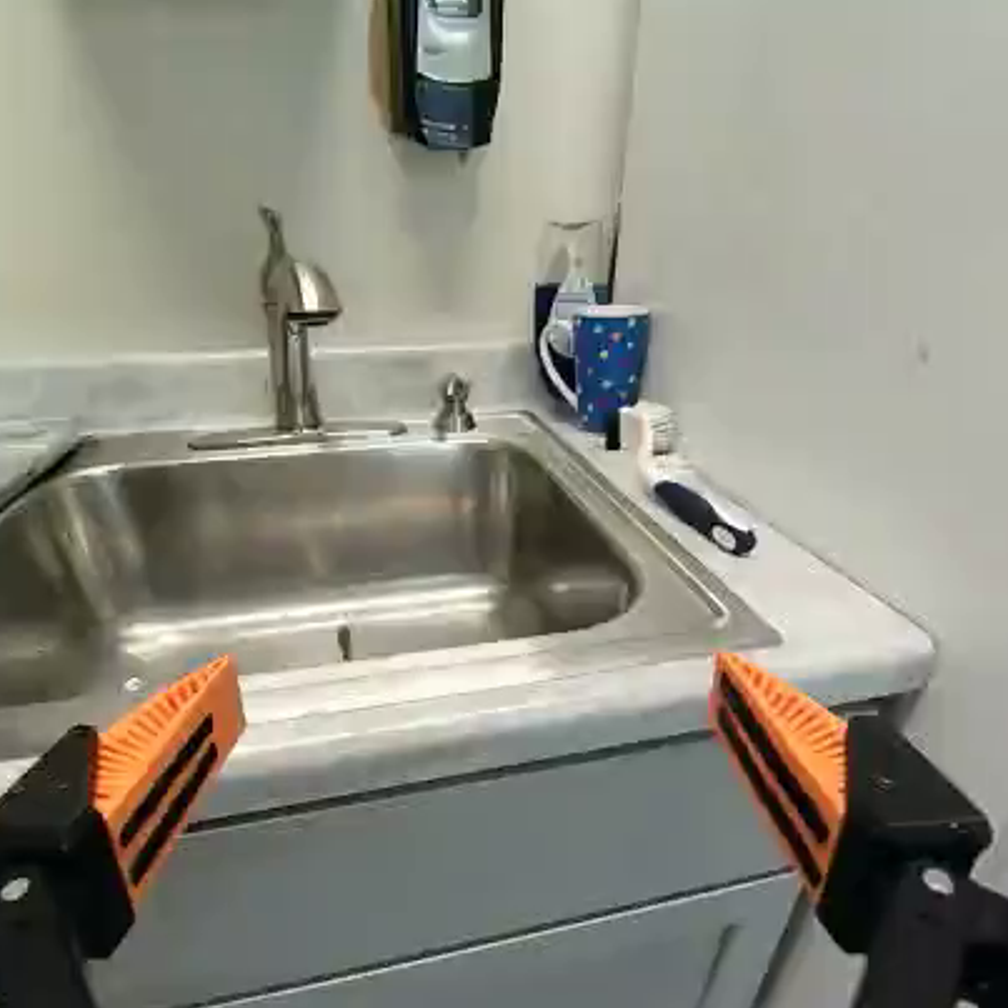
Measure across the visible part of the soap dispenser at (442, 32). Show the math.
True size ≈ 12.1 cm
Opposite edges: (386, 32), (501, 32)
Size in the image = 501 − 386 = 115 px
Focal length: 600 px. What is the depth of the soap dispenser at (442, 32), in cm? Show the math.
Depth = focal length × true size / size in the image = 600 × 12.1 / 115 = 63.1 cm
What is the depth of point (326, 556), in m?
0.744
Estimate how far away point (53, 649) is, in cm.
59.0
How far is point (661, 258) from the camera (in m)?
0.668
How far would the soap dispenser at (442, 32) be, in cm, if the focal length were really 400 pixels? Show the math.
Depth = focal length × true size / size in the image = 400 × 12.1 / 115 = 42.1 cm
